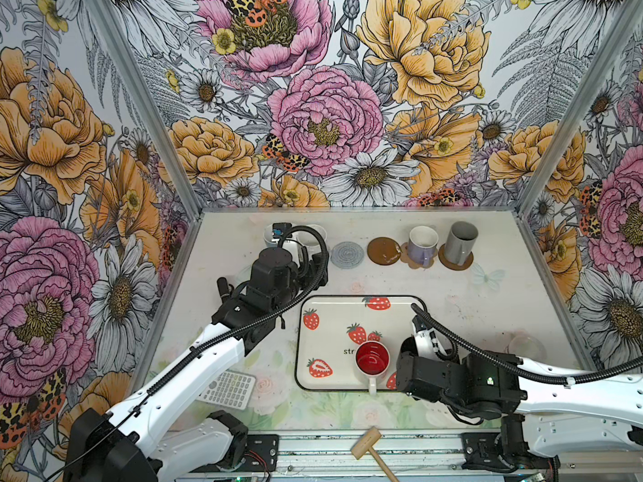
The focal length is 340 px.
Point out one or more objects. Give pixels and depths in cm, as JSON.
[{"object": "wooden mallet", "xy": [366, 443], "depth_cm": 75.0}]
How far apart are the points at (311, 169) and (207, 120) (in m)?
0.344
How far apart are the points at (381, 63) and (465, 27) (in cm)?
21.7
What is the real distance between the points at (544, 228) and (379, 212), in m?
0.564
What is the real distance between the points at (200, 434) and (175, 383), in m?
0.190
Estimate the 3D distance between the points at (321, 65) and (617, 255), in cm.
89.7
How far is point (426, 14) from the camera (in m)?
0.827
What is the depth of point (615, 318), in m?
0.861
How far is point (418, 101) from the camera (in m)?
0.985
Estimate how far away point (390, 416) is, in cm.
80.3
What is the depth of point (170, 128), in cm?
104.0
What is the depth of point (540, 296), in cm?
102.8
